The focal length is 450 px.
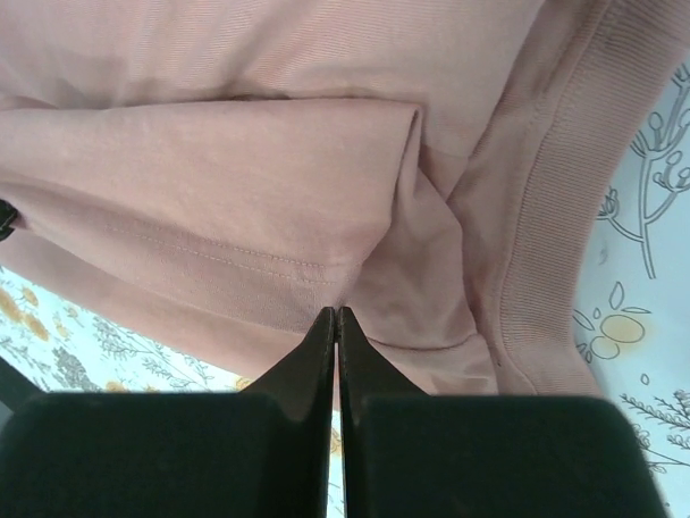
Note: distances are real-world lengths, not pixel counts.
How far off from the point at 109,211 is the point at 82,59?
0.08 m

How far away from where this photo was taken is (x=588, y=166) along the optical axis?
12.6 centimetres

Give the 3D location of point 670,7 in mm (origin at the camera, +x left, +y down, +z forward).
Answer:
(-75, -58, 103)

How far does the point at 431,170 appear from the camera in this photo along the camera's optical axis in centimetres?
14.6

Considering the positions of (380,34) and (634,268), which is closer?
(380,34)

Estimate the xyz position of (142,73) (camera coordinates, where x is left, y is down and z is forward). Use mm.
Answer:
(81, -75, 177)

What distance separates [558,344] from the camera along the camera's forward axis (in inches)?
5.85

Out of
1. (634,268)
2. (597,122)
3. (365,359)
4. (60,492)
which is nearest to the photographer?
(60,492)

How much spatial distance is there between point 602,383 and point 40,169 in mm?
234

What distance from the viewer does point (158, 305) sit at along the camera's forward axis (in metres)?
0.23

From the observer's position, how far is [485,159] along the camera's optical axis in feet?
0.46

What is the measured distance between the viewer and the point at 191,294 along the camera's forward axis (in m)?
0.17

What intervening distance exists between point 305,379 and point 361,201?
7.5 cm

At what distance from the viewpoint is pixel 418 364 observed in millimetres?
166

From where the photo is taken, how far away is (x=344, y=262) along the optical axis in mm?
154

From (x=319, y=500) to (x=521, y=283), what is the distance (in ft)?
0.36

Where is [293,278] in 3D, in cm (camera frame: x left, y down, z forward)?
(1.9, 0.7, 16.0)

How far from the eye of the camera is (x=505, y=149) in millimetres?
137

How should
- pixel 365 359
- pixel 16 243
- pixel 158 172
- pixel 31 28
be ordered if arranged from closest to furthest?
pixel 365 359 < pixel 158 172 < pixel 31 28 < pixel 16 243

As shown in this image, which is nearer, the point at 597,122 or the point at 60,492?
the point at 60,492

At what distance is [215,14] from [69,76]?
0.11m

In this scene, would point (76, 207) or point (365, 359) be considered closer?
point (365, 359)

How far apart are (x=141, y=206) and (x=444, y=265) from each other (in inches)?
4.63
